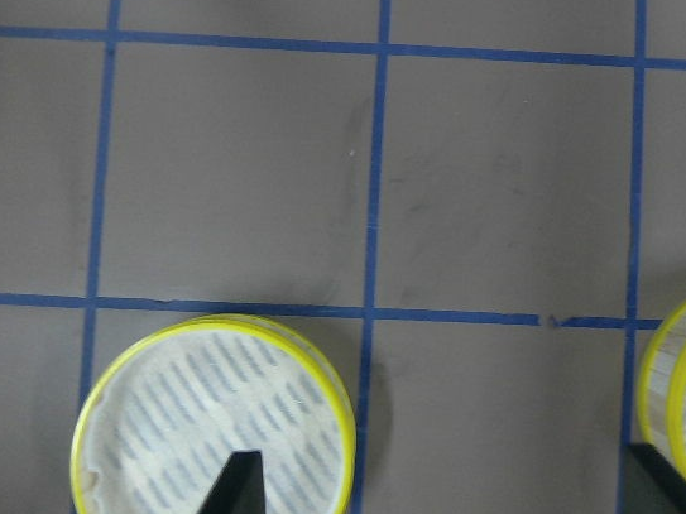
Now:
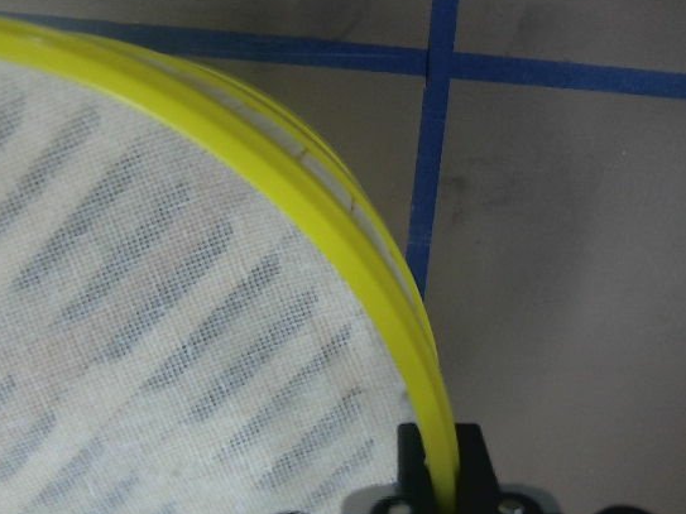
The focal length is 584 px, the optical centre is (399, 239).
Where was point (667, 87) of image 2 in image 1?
[472, 318]
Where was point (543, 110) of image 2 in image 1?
[417, 331]
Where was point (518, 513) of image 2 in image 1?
on the gripper
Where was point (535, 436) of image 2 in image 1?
[433, 505]
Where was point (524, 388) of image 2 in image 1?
[424, 475]
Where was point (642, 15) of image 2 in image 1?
[456, 289]
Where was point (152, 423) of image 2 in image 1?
hidden
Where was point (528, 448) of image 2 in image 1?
[431, 513]
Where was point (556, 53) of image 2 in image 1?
[420, 306]
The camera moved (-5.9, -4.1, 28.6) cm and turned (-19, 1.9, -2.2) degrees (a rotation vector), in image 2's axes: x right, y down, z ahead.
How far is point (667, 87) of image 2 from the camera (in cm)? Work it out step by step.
Same point in image 1: (472, 318)
Lens distortion: small
Corrected for the turn = (472, 318) rotated by (19, -1.9, 2.2) degrees = (454, 125)
Parallax in x = 454 - 667 = -213 px
Pixels from centre = 454 - 399 = 55 px
Depth = (focal length × move right - pixels from centre × move ahead) / parallax = (584 × (-5.9) - 55 × 28.6) / (-213) = (-3445.6 - 1573) / (-213) = -5018.6 / (-213) = 23.6 cm
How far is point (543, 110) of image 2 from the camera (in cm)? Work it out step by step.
Same point in image 1: (417, 331)
Lens distortion: small
Corrected for the turn = (417, 331) rotated by (19, -1.9, 2.2) degrees = (398, 136)
Parallax in x = 398 - 543 = -145 px
Pixels from centre = 398 - 399 = -1 px
Depth = (focal length × move right - pixels from centre × move ahead) / parallax = (584 × (-5.9) - (-1) × 28.6) / (-145) = (-3445.6 - (-28.6)) / (-145) = -3417 / (-145) = 23.6 cm
